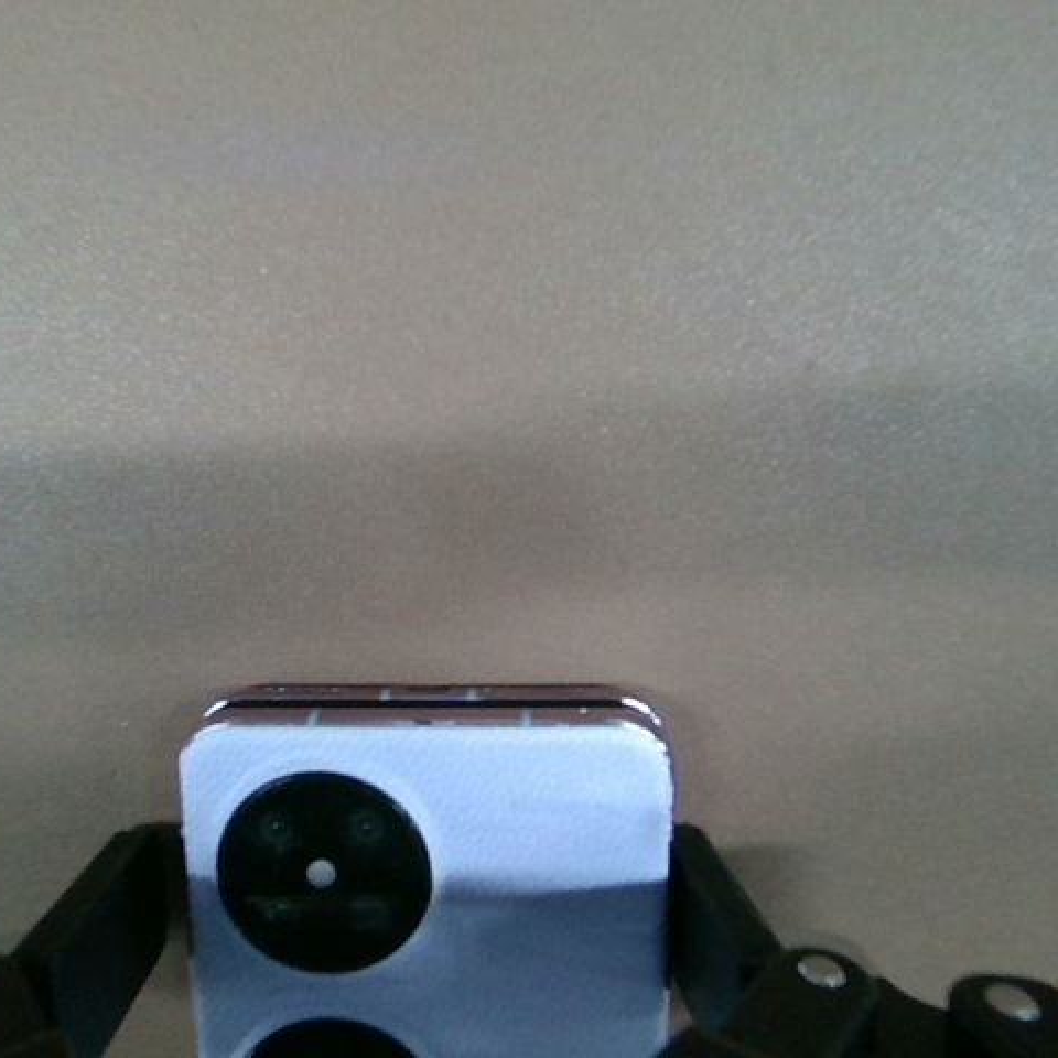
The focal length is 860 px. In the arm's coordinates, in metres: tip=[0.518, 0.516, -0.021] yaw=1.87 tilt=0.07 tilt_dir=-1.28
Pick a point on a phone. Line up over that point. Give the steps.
Phone: pixel (430, 865)
Going straight down, the gripper lands at: (412, 842)
Error right in the image ≈ 0.008 m
Error up in the image ≈ 0.015 m (measured in the arm's xy plane; from this camera angle, the point appears below the landing spot)
Image right, in the arm's axes = (cos(yaw), sin(yaw)) = (cos(1.87), sin(1.87)) = (-0.295, 0.956)
Image up, in the arm's axes = (-sin(yaw), cos(yaw)) = (-0.956, -0.295)
Move = error right × image right + error up × image up = 0.008 × (-0.295, 0.956) + 0.015 × (-0.956, -0.295) = (-0.017, 0.003) m
Target = tip + move = (0.518, 0.516) + (-0.017, 0.003) = (0.501, 0.519) m
Distance to move = √((-0.017)² + 0.003²) = 0.017 m
Lined up already (within 0.02 m)? 0.017 < 0.02, so yes
